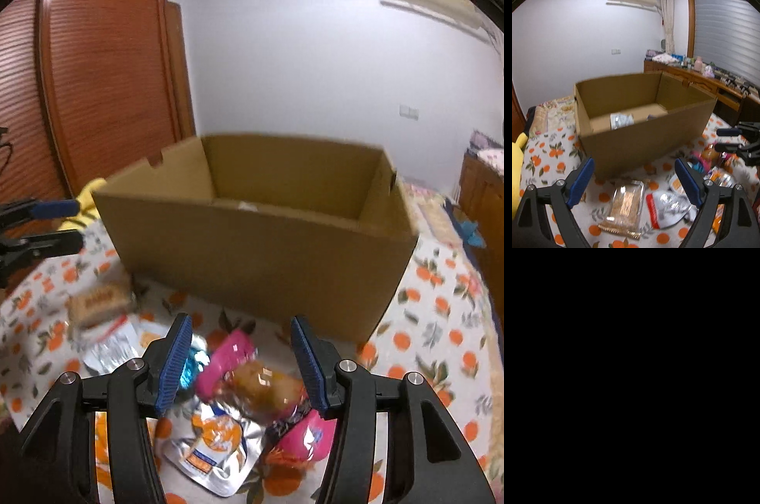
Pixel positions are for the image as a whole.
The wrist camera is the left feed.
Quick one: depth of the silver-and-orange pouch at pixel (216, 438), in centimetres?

That's 12.7 centimetres.

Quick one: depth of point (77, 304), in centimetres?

That's 22.2 centimetres.

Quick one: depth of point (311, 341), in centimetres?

That's 9.4 centimetres.

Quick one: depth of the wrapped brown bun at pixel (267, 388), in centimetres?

That's 14.2 centimetres.

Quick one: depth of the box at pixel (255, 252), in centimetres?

That's 17.2 centimetres.

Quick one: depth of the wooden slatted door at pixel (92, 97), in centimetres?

That's 63.2 centimetres.

